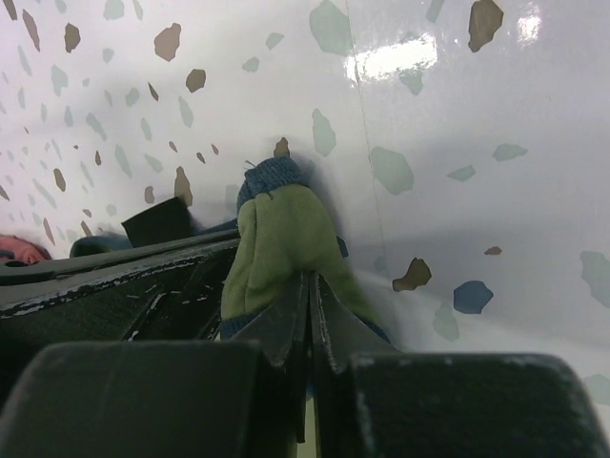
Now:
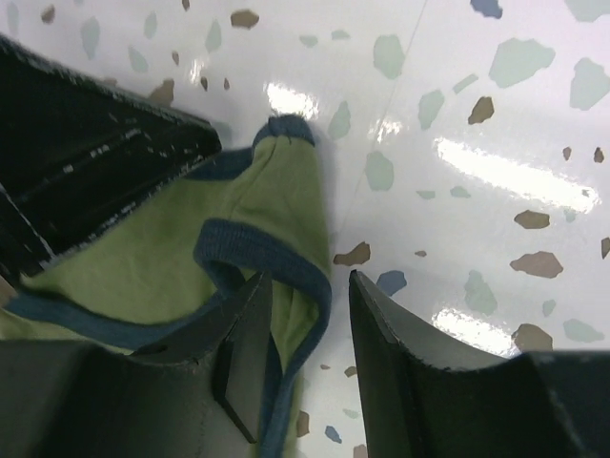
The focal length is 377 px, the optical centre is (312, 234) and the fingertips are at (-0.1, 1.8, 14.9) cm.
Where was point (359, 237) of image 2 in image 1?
[408, 254]
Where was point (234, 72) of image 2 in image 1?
[214, 134]
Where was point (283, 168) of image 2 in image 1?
[277, 227]
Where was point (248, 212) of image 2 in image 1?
[259, 292]
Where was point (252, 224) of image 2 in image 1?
[267, 302]
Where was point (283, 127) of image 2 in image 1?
[259, 182]
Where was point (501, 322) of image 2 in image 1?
out of view
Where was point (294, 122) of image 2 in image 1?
[270, 169]
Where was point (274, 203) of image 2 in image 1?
[281, 268]
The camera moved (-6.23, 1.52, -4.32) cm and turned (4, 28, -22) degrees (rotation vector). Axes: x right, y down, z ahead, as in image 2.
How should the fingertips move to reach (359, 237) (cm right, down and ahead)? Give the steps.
Same point in image 1: (408, 254)
Lens distortion: small
Corrected for the turn = (408, 254) rotated by (-4, -28, 22) degrees = (204, 280)
Disparity in x = 204 - 359 = -155 px
Pixels from centre = 204 - 312 = -108 px
Depth = (focal length * move right - pixels from centre * move ahead) / disparity = (377 * (-6.23) - (-108) * (-4.32)) / (-155) = (-2348.71 - 466.56) / (-155) = -2815.27 / (-155) = 18.2 cm
Right of the camera = (x - centre x) * depth / focal length = (359 - 312) * 18.2 / 377 = 2.3 cm
Down from the camera = (y - centre y) * depth / focal length = (237 - 234) * 18.2 / 377 = 0.1 cm
From the fingertips = (right, down, depth) - fingertips = (2.3, 0.1, 18.2) - (-0.1, 1.8, 14.9) = (2.4, -1.7, 3.3) cm
If I closed now, would that point be between the fingertips? no
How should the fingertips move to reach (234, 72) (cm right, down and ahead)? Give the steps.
Same point in image 1: (214, 134)
Lens distortion: small
Corrected for the turn = (214, 134) rotated by (-4, -28, 22) degrees = (36, 62)
Disparity in x = 36 - 234 = -198 px
Pixels from centre = 36 - 312 = -276 px
Depth = (focal length * move right - pixels from centre * move ahead) / disparity = (377 * (-6.23) - (-276) * (-4.32)) / (-198) = (-2348.71 - 1192.32) / (-198) = -3541.03 / (-198) = 17.9 cm
Right of the camera = (x - centre x) * depth / focal length = (234 - 312) * 17.9 / 377 = -3.7 cm
Down from the camera = (y - centre y) * depth / focal length = (72 - 234) * 17.9 / 377 = -7.7 cm
From the fingertips = (right, down, depth) - fingertips = (-3.7, -7.7, 17.9) - (-0.1, 1.8, 14.9) = (-3.6, -9.5, 3.0) cm
If I closed now, would that point be between the fingertips? no
